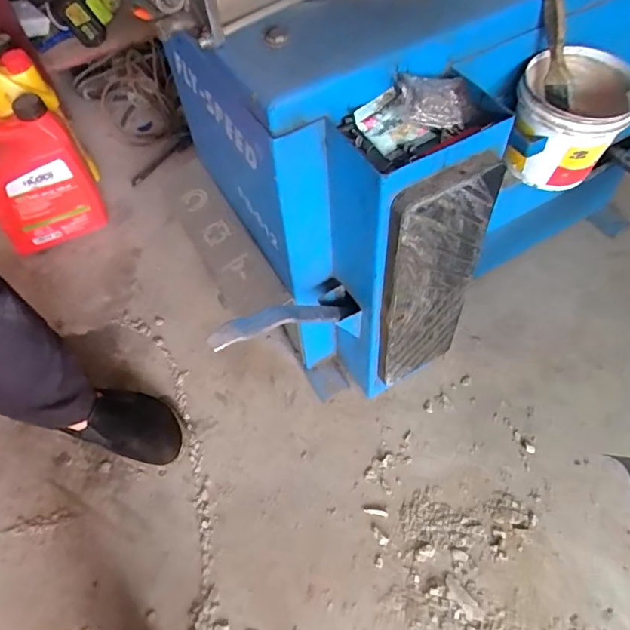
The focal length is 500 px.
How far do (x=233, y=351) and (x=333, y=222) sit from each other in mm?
389

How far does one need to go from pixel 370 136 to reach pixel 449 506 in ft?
1.796

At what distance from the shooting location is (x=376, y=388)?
2.630 feet

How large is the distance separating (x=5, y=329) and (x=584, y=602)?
807 mm

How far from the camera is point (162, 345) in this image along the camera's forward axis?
92.5cm

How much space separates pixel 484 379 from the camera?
859 millimetres

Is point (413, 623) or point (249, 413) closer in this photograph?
point (413, 623)

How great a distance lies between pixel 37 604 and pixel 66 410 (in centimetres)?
27.2

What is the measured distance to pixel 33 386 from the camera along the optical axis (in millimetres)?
657

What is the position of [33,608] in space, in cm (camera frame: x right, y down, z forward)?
(-39.4, 41.1, 72.0)

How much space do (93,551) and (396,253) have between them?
62.9cm

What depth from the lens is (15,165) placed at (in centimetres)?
92.7

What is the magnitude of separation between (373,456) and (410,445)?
61mm

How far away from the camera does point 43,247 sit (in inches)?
41.62

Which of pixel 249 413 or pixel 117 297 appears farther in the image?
pixel 117 297

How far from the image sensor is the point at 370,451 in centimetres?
79.8

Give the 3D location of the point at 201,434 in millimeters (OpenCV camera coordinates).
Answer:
(-186, 195, 830)

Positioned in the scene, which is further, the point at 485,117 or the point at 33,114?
the point at 33,114

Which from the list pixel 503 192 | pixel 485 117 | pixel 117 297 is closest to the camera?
pixel 485 117

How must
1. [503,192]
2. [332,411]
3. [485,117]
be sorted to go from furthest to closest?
1. [332,411]
2. [503,192]
3. [485,117]

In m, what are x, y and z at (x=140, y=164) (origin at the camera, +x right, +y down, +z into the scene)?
(-0.418, -0.360, 1.208)

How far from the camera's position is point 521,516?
73.6cm

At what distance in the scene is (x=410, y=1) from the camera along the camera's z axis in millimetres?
530
